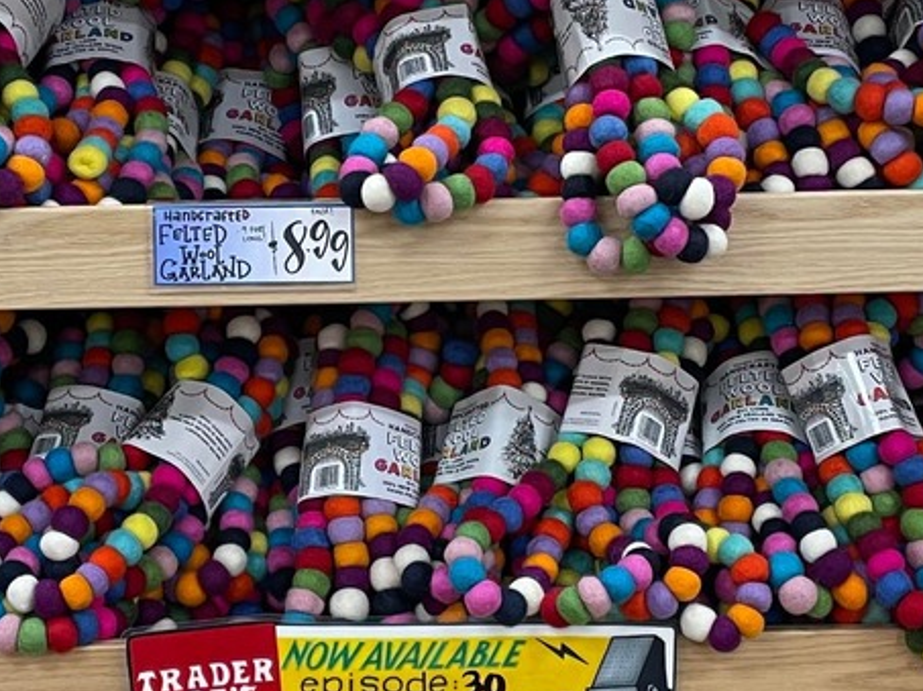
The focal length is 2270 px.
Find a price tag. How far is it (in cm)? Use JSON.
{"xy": [253, 245], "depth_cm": 136.7}
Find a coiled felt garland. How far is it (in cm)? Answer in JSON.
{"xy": [905, 506], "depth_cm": 140.8}
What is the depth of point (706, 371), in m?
1.517
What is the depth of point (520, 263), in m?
1.369
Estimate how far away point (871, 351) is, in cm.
144.1
